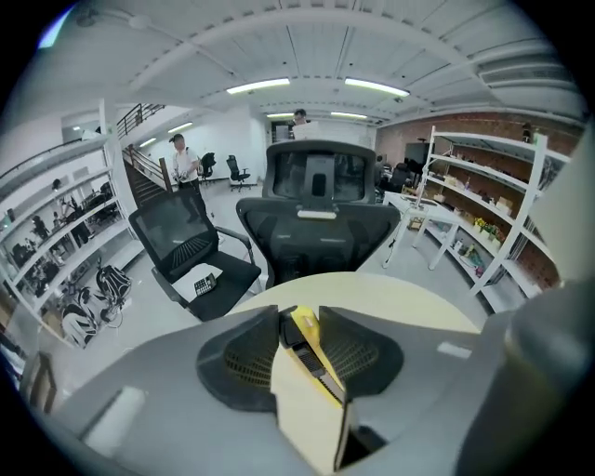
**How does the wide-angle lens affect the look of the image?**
The view is strongly curved like a fisheye, with dark corners around it.

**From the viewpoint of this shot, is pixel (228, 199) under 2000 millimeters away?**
nope

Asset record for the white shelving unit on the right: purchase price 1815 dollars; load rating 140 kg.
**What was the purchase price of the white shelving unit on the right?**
1815 dollars

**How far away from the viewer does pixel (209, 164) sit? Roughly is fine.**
3916 millimeters

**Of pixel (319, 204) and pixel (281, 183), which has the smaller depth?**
pixel (319, 204)

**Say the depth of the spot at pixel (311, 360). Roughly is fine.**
92 millimeters

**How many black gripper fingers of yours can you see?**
Two

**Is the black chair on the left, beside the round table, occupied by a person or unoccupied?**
Unoccupied by a person

